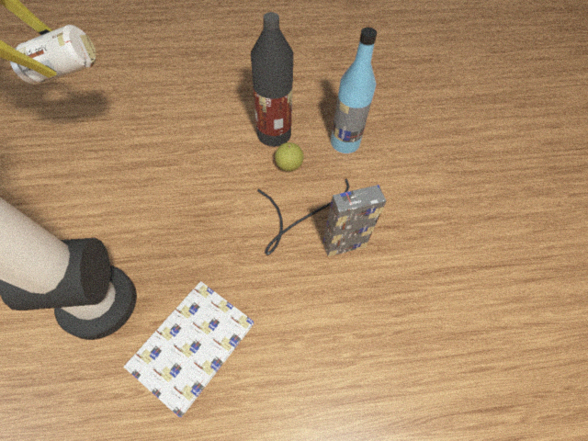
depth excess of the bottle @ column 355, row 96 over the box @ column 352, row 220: 0.107 meters.
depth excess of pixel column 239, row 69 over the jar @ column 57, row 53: 0.496 meters.
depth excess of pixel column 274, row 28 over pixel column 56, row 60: 0.107 meters.
